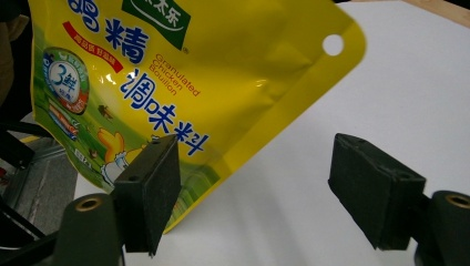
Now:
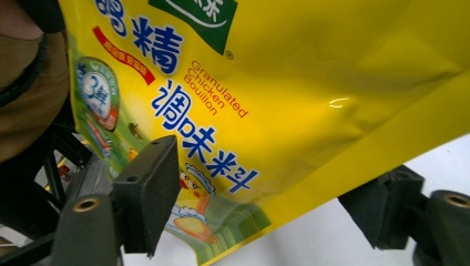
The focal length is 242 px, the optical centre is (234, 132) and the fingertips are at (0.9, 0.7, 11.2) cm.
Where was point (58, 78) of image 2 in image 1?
[2, 67]
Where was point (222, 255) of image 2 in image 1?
[182, 217]
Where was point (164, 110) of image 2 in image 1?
[132, 93]
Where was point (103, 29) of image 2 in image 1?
[74, 24]
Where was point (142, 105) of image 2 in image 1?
[111, 90]
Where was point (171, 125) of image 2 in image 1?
[138, 105]
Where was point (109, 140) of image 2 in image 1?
[76, 122]
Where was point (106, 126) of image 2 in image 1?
[75, 110]
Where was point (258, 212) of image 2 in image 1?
[210, 170]
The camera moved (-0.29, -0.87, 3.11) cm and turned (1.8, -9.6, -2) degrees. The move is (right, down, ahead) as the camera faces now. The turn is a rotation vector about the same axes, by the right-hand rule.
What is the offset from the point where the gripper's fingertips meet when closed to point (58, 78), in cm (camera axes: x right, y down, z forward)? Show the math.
Match in image 1: (2, 67)
Lens distortion: small, but the shift is too small to rely on once the turn is undone
Depth by eye ≈ 24.8 cm
Right of the camera ≈ -18.3 cm
Down from the camera ≈ -5.7 cm
From the fingertips = (right, down, depth) - fingertips = (-18.3, -5.7, 24.8) - (0.9, 0.7, 11.2) = (-19.2, -6.4, 13.6) cm
Between the fingers? no
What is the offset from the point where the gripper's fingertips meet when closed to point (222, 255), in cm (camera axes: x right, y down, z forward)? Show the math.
Match in image 1: (182, 217)
Lens distortion: small
With the camera's turn undone = (182, 217) rotated by (-1.8, 9.6, 2) degrees = (220, 222)
Shift in y = 222 - 255 = -33 px
Pixels from centre = 222 - 132 = 90 px
Depth = (focal length * move down - pixels from centre * move ahead) / shift = (242 * (-0.87) - 90 * 3.11) / (-33) = (-210.54 - 279.9) / (-33) = -490.44 / (-33) = 14.9 cm
Right of the camera = (x - centre x) * depth / focal length = (222 - 234) * 14.9 / 242 = -0.7 cm
Down from the camera = (y - centre y) * depth / focal length = (255 - 132) * 14.9 / 242 = 7.6 cm
From the fingertips = (right, down, depth) - fingertips = (-0.7, 7.6, 14.9) - (0.9, 0.7, 11.2) = (-1.6, 6.9, 3.7) cm
Between the fingers? no
